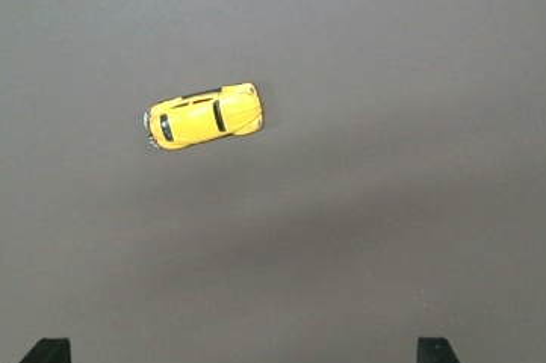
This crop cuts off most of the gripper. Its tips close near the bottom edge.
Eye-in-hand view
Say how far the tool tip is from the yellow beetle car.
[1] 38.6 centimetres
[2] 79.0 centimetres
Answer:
[1]
